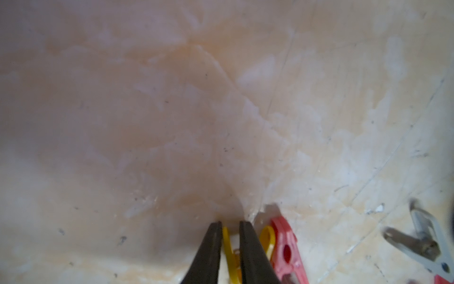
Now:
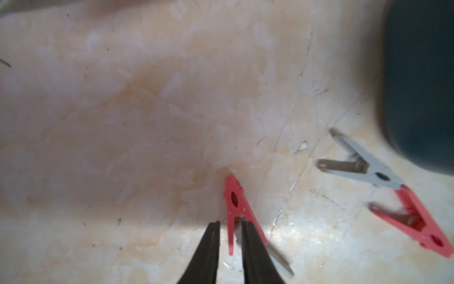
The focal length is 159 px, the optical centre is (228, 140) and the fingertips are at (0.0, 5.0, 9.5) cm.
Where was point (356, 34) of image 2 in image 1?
out of view
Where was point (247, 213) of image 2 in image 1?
[299, 269]
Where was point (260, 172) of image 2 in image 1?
[325, 224]
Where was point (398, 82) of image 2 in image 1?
out of view
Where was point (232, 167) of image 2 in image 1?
[297, 210]
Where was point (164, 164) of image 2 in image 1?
[212, 180]
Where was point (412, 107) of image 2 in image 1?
out of view
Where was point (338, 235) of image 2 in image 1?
out of view
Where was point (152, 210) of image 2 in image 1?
[176, 235]
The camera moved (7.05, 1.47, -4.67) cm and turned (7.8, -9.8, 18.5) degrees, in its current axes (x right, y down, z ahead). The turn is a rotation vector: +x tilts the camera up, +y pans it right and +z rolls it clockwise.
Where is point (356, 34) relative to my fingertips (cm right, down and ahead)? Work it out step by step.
In image 1: out of view, so can't triangulate
Depth ≈ 13.3 cm
Right of the camera ≈ 10.7 cm
Down from the camera ≈ -8.3 cm
From the fingertips = (right, down, depth) − fingertips = (10.7, -8.3, 13.3) − (0.0, 5.0, 9.5) = (10.7, -13.3, 3.8) cm
Would closing now pinch that exact spot? no
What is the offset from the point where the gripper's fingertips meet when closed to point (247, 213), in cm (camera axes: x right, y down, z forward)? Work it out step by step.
In image 1: (299, 269)
Lens distortion: small
Without the rotation = (299, 269) rotated by (-7.8, 9.8, -18.5) degrees = (401, 287)
Disparity in x = 401 − 247 = 154 px
Pixels from centre = 401 − 228 = 173 px
Depth = (focal length × move right − pixels from centre × move ahead) ÷ disparity = (159 × 7.05 − 173 × (-4.67)) ÷ 154 = (1120.95 − (-807.91)) ÷ 154 = 1928.86 ÷ 154 = 12.5 cm
Right of the camera ≈ 1.5 cm
Down from the camera ≈ 5.3 cm
From the fingertips = (right, down, depth) − fingertips = (1.5, 5.3, 12.5) − (0.0, 5.0, 9.5) = (1.5, 0.3, 3.0) cm
Would closing now pinch that exact spot? no
